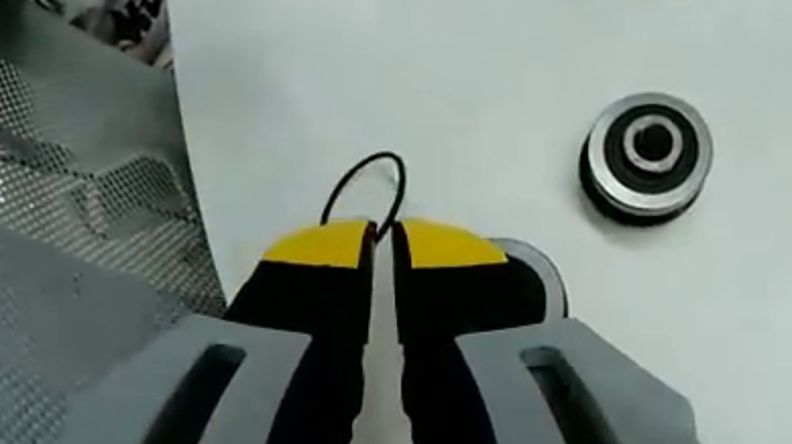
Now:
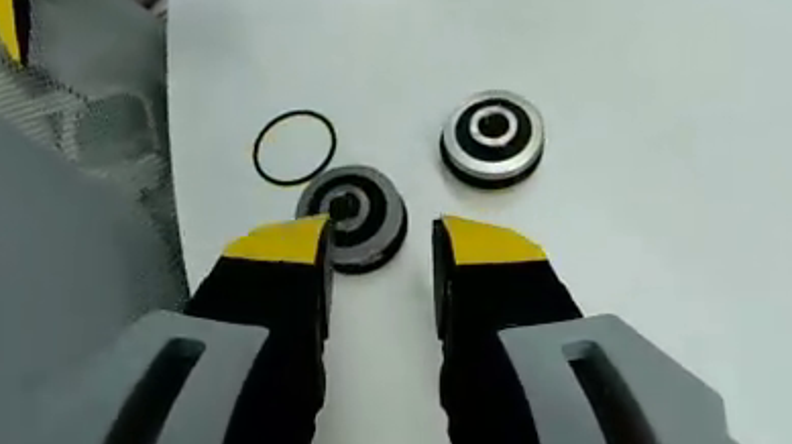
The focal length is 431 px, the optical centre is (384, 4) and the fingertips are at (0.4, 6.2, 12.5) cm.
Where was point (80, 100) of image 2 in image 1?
[85, 179]
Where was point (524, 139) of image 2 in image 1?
[691, 158]
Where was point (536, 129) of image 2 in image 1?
[703, 142]
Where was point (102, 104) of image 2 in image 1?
[118, 175]
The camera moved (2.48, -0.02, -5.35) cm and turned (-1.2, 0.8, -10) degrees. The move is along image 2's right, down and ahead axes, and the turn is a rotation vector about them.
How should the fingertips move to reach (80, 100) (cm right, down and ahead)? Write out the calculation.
Same point in image 1: (85, 179)
Lens distortion: too large to triangulate
Depth by eye ≈ 20.2 cm
Right of the camera ≈ -17.8 cm
Down from the camera ≈ 5.7 cm
Offset = (right, down, depth) − fingertips = (-17.8, 5.7, 20.2) − (0.4, 6.2, 12.5) = (-18.2, -0.5, 7.7) cm
Between the fingers? no
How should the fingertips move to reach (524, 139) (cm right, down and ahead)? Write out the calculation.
Same point in image 1: (691, 158)
Lens distortion: too large to triangulate
Depth by eye ≈ 15.5 cm
Right of the camera ≈ 5.4 cm
Down from the camera ≈ 5.2 cm
Offset = (right, down, depth) − fingertips = (5.4, 5.2, 15.5) − (0.4, 6.2, 12.5) = (5.0, -1.0, 3.0) cm
Between the fingers? no
